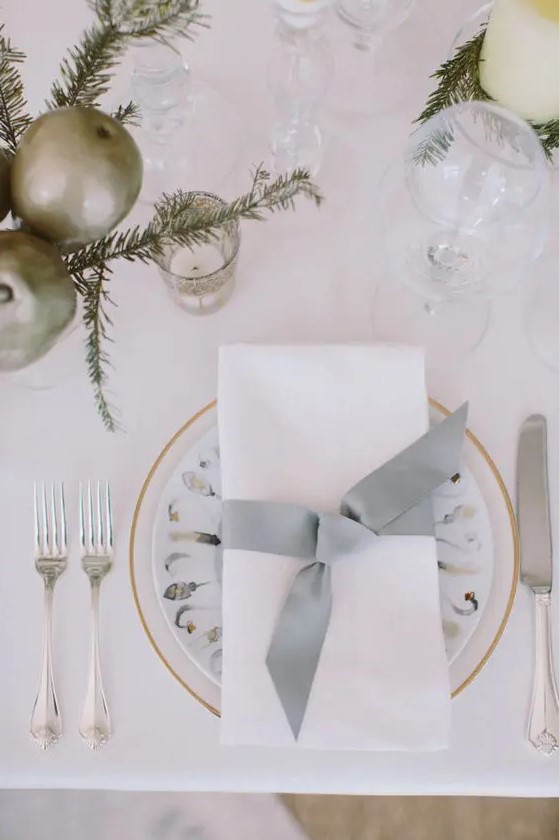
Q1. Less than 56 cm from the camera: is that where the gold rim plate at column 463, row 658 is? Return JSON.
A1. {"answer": false}

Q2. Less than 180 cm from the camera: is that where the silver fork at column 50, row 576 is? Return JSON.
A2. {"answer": true}

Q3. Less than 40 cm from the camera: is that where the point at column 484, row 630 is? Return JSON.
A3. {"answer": false}

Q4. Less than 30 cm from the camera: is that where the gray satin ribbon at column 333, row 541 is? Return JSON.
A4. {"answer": false}

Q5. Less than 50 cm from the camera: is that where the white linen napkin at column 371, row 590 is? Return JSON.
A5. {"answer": false}

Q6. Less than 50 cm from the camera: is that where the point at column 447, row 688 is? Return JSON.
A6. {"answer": false}

